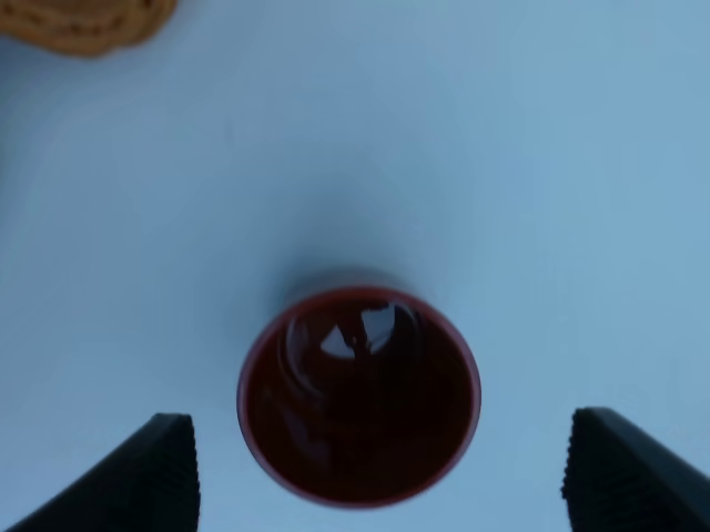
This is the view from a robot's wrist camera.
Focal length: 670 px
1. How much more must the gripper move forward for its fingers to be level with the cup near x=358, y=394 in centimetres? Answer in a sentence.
The cup near x=358, y=394 is 15.0 centimetres ahead.
